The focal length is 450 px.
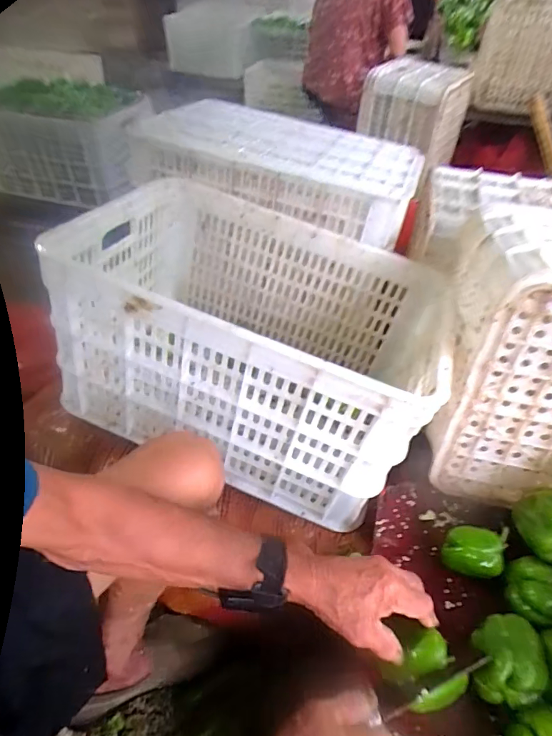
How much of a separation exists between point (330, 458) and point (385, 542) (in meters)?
0.141

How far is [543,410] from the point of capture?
52.7cm

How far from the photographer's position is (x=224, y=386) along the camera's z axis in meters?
0.550

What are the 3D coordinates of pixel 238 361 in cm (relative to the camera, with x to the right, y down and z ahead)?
(-4.4, -0.7, 52.1)

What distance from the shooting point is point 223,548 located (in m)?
0.407

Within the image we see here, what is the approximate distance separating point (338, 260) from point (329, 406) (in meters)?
0.360

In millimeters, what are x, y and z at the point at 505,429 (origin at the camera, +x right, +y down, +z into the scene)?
(284, 77, 553)

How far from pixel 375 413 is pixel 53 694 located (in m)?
0.431

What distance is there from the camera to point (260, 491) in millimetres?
655

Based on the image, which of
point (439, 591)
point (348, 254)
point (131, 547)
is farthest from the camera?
point (348, 254)

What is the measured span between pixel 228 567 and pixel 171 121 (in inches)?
32.09

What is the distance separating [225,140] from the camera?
0.858 meters

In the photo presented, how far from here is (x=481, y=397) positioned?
1.736ft

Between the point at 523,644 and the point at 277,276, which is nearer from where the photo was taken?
the point at 523,644

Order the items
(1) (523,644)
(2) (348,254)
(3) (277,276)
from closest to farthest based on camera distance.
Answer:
(1) (523,644) → (2) (348,254) → (3) (277,276)

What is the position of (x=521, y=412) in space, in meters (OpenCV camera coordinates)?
(0.294, 0.053, 0.534)

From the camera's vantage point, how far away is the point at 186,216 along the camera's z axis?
0.846 metres

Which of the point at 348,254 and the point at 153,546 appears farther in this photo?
the point at 348,254

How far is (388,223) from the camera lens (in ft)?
2.526

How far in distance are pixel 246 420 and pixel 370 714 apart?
1.054 ft

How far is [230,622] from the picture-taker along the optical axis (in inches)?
27.81

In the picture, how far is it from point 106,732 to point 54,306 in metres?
0.609

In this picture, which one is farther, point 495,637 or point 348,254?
point 348,254
